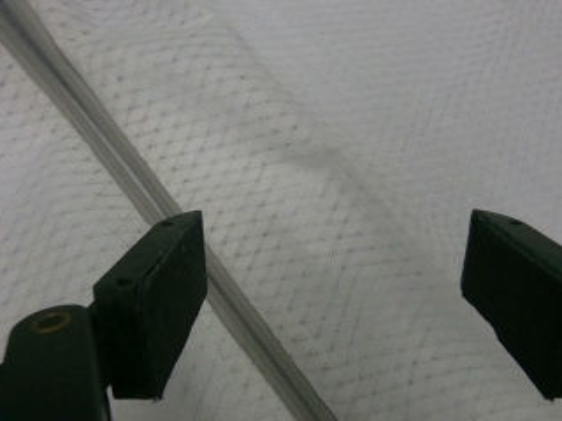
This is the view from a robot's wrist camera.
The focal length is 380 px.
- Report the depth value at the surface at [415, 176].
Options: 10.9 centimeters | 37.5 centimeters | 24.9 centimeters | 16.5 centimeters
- 16.5 centimeters
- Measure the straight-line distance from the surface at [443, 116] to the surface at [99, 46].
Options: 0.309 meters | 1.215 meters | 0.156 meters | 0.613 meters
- 0.156 meters
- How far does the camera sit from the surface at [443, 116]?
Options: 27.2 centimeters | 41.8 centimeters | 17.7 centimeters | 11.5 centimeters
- 17.7 centimeters
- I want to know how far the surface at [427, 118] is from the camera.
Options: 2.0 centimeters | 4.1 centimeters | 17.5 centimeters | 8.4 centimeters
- 17.5 centimeters
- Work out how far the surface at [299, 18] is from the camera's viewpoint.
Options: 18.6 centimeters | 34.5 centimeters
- 18.6 centimeters
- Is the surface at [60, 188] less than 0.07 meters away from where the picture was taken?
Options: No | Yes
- No
